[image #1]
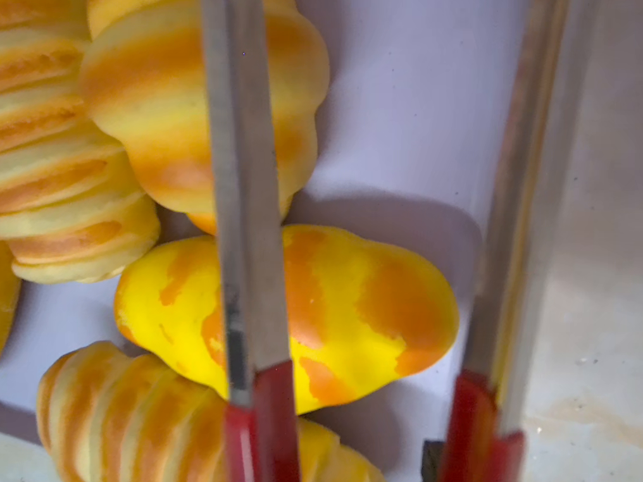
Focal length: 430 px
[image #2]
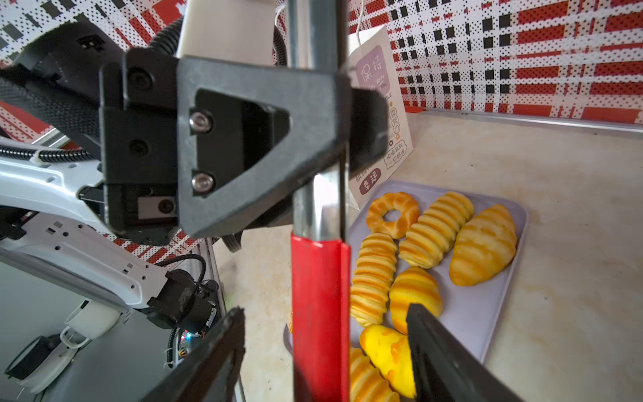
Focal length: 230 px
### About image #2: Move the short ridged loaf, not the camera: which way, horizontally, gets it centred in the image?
left

